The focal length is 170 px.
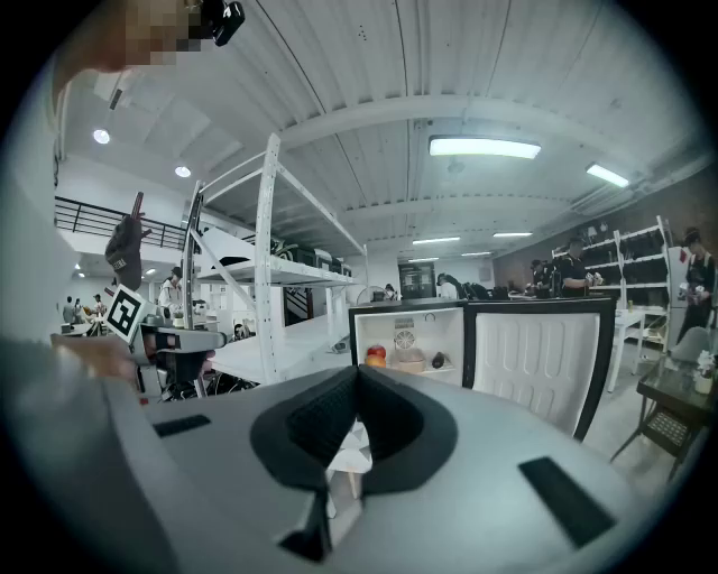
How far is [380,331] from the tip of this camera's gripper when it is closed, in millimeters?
695

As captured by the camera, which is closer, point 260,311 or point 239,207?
point 260,311

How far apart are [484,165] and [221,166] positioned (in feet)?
10.69

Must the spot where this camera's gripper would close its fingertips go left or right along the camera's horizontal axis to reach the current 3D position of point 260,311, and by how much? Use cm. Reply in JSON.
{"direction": "left", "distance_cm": 31.1}

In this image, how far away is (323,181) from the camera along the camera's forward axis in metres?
2.20

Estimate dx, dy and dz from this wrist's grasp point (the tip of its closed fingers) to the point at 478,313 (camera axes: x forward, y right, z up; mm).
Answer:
(345, 376, -36)

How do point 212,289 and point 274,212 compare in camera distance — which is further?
point 212,289

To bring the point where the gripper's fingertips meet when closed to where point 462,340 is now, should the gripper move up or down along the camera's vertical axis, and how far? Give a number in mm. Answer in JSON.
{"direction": "down", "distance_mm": 142}

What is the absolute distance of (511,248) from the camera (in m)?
4.15

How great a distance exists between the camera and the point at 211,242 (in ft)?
16.12

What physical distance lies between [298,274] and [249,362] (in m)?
0.45

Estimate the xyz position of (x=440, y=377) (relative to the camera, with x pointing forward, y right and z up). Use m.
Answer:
(0.571, 0.319, -0.361)

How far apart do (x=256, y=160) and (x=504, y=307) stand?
107.7cm

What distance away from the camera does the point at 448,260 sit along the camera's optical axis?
16.662 ft

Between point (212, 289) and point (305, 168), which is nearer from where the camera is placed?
point (305, 168)

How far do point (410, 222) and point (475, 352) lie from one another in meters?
3.89

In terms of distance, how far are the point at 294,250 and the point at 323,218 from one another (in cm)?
31.9

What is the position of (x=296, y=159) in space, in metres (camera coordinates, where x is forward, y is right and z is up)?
(1.615, -0.700, 1.424)

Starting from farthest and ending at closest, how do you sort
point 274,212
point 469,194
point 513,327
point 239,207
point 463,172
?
1. point 469,194
2. point 463,172
3. point 274,212
4. point 239,207
5. point 513,327

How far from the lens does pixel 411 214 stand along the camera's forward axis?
3.43 meters

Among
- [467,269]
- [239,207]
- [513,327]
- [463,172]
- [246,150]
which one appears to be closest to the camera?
[513,327]

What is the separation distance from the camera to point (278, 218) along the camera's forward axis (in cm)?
107.2

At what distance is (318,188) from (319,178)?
0.520ft

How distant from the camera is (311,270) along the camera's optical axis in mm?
848

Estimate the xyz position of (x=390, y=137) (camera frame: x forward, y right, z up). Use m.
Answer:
(1.462, 0.352, 1.580)

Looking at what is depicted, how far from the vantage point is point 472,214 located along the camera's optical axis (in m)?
3.26

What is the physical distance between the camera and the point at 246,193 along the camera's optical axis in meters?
0.72
